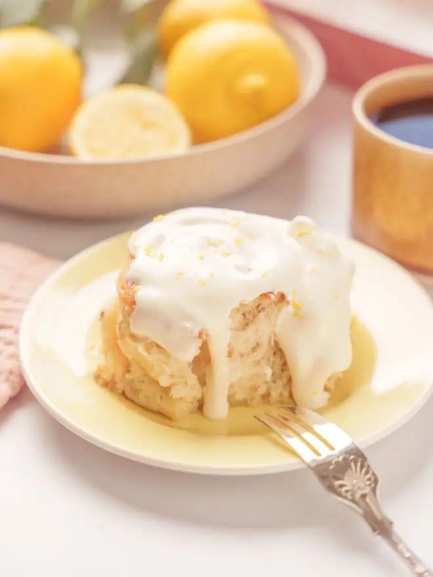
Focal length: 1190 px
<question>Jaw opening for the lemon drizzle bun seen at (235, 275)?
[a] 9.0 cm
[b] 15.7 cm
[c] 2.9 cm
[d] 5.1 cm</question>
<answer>a</answer>
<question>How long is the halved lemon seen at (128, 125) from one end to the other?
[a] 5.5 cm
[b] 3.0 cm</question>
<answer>a</answer>
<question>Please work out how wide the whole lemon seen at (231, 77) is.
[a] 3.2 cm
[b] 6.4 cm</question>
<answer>b</answer>
